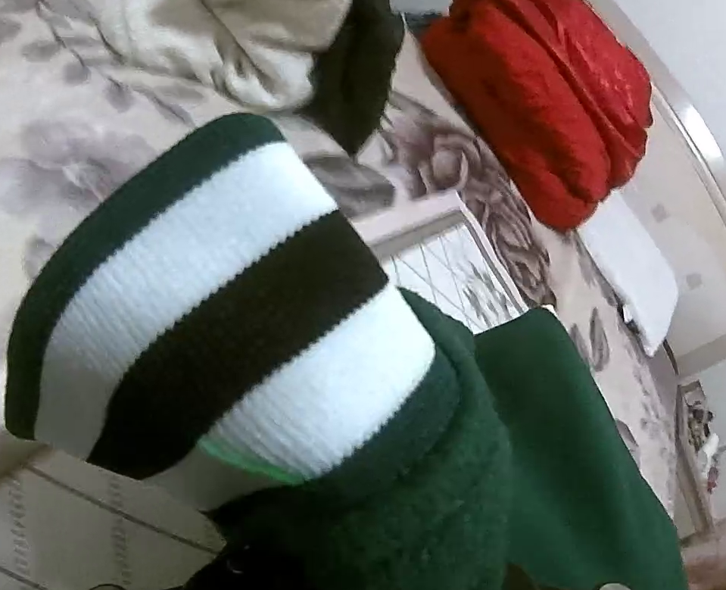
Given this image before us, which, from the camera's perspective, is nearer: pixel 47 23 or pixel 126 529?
pixel 126 529

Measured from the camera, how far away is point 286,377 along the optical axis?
2.14 inches

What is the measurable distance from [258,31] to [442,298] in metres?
0.354

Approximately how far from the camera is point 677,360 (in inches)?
58.33

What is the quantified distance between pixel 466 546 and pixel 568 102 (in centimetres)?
101.7

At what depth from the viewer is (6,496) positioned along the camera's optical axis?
0.544 ft

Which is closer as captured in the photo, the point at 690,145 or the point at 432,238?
the point at 432,238

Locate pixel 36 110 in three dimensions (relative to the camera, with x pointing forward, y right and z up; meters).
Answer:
(0.285, -0.256, 0.156)

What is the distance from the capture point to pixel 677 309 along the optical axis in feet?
4.728

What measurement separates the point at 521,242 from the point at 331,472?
84.3 cm

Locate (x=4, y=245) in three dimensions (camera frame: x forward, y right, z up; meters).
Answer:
(0.225, -0.220, 0.038)

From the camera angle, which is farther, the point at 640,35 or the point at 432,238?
the point at 640,35

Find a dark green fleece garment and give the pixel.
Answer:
(564,442)

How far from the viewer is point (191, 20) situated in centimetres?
39.1

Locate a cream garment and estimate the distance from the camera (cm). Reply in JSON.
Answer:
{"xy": [239, 11], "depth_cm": 39.3}

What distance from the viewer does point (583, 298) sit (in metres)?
0.956

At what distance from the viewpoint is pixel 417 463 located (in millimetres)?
59

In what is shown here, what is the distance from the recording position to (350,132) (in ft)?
1.766

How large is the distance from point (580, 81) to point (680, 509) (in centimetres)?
150.5
